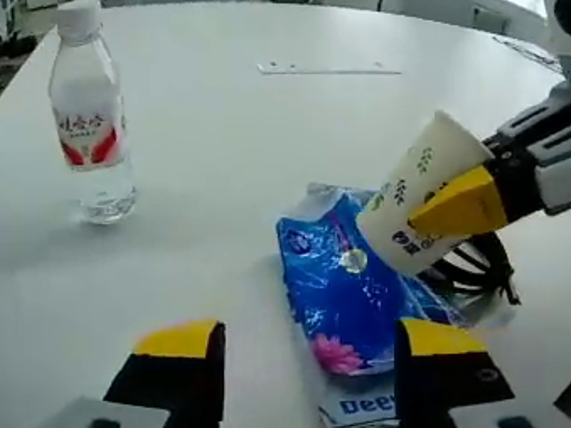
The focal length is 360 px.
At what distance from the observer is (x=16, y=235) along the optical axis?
0.805 ft

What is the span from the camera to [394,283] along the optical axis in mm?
224

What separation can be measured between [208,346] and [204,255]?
175 millimetres

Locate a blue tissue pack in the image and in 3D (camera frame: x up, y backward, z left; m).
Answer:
(346, 304), at (-0.060, -0.226, -0.039)

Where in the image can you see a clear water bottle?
(93, 115)

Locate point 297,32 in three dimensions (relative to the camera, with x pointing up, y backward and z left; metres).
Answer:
(0.425, -0.762, -0.023)

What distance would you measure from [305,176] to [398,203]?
0.183 m

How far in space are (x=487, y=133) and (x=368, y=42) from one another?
431 mm

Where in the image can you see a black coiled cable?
(482, 267)

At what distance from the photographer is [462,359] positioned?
7.8 cm

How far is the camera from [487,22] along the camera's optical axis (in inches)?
81.82

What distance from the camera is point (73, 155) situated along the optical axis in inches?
8.70

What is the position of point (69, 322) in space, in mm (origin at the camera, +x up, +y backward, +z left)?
(-79, -206, 149)

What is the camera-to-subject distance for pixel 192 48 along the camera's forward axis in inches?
23.93

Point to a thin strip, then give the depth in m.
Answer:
[327, 69], 0.589 m

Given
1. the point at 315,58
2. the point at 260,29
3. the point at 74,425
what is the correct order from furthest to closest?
1. the point at 260,29
2. the point at 315,58
3. the point at 74,425

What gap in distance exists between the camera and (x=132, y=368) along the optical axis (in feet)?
0.258

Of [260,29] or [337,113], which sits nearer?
[337,113]

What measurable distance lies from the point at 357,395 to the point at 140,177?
0.267 meters

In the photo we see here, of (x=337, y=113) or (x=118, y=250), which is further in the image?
(x=337, y=113)

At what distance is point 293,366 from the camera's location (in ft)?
0.696
